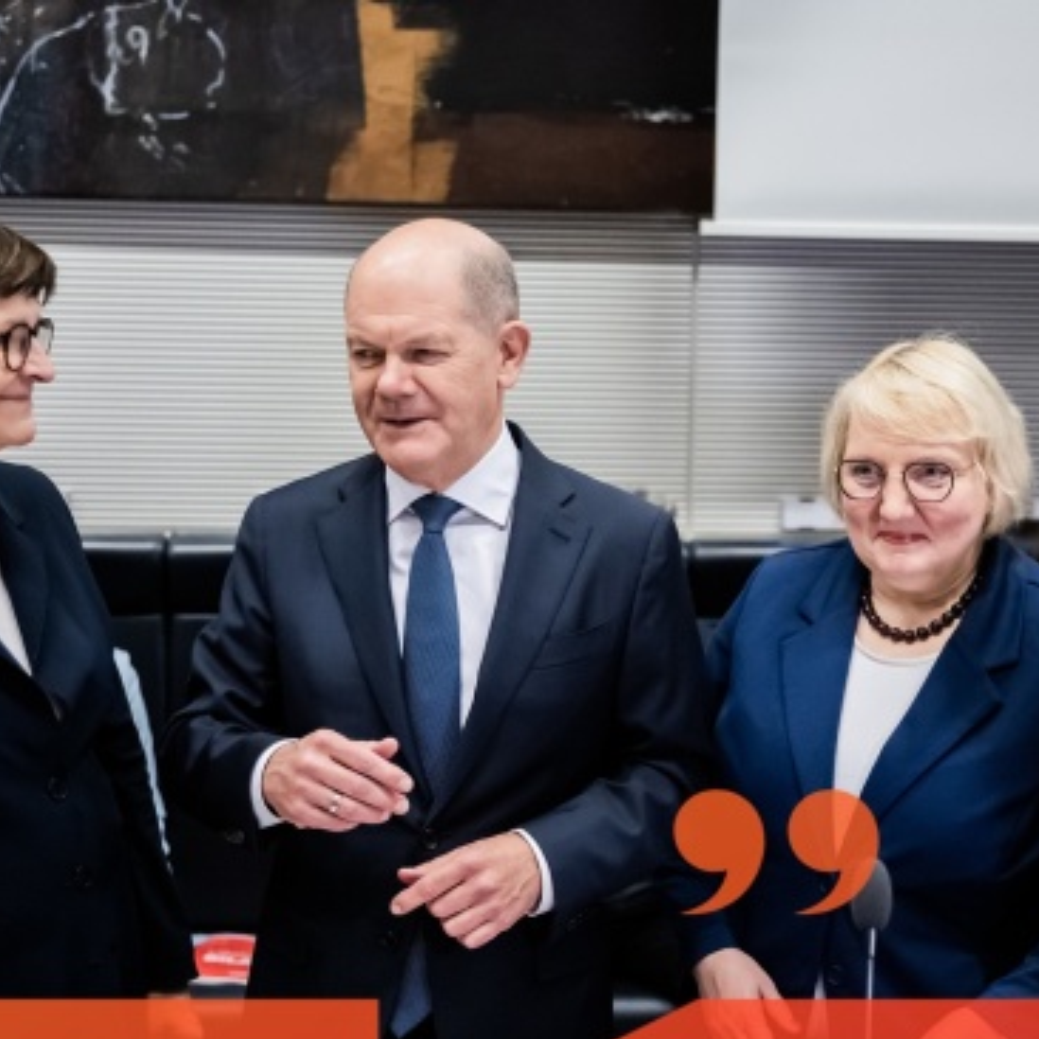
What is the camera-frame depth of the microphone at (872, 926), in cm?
142.3
